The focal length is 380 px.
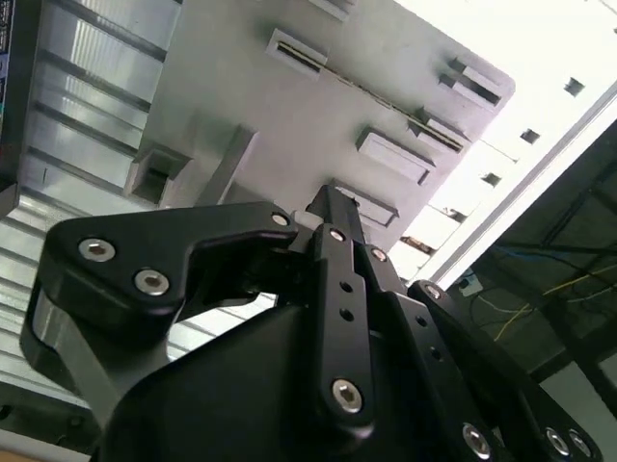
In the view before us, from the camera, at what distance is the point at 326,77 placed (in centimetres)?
25.5

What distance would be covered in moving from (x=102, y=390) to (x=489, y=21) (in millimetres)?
281

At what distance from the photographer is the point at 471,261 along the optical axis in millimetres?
339

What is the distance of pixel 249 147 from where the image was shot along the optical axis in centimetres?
28.2

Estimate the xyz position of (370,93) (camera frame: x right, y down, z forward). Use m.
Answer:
(0.043, -0.091, 0.259)

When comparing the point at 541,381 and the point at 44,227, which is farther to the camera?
the point at 541,381

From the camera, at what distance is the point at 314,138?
278mm

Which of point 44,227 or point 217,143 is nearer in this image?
point 217,143

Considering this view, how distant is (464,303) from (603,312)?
1.700ft

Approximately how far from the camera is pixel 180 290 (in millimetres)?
74

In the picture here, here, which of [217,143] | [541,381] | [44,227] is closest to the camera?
[217,143]

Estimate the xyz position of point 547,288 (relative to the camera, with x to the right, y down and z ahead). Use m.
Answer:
(0.861, 0.216, 1.357)

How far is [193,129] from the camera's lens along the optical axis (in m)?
0.279

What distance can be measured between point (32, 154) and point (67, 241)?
0.292m

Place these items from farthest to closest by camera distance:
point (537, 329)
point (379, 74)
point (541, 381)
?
point (541, 381)
point (537, 329)
point (379, 74)

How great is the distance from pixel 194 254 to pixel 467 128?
0.241 meters

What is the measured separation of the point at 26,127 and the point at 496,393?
327 millimetres

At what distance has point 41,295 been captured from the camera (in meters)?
0.074

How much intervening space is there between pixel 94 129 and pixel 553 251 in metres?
1.389

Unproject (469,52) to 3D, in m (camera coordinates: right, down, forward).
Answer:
(0.105, -0.114, 0.244)

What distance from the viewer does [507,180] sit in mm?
299

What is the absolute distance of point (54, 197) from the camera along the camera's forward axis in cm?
32.0

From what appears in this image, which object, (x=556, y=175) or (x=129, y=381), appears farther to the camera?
(x=556, y=175)
